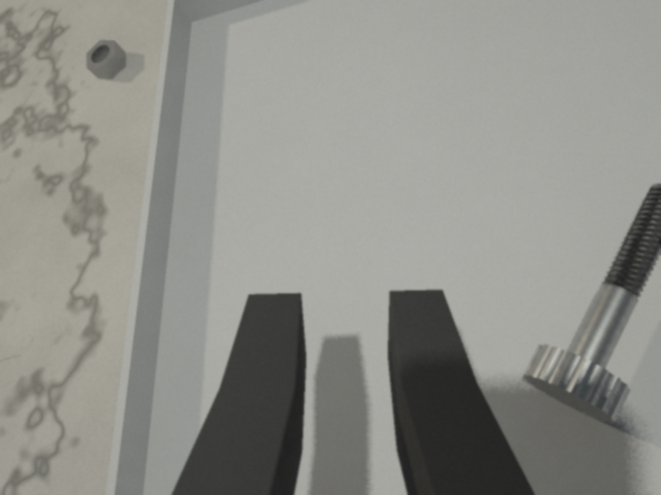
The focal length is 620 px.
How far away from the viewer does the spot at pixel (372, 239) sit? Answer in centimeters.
16.7 cm
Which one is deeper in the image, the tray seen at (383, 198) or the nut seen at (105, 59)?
the nut
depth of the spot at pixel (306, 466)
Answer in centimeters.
15.0 cm
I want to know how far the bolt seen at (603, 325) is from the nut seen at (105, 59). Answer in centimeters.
19.4 cm
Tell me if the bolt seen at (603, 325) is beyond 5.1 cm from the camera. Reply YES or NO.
YES
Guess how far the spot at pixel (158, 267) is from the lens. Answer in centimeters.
18.4 cm
